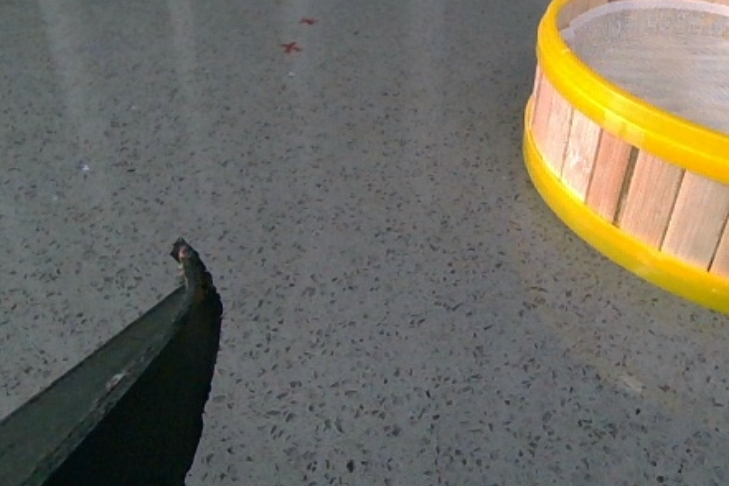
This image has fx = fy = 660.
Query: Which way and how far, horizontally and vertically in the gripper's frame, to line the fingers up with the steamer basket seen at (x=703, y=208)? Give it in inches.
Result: 3.3 to the right and 2.2 down
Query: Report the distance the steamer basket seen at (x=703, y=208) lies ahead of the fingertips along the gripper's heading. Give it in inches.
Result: 4.3
